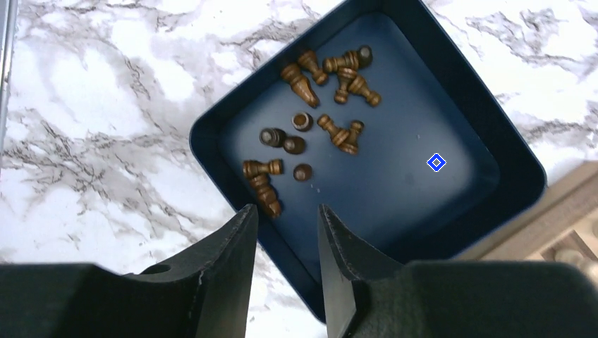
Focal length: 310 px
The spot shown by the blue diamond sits 162 mm from the gripper's fingertips.
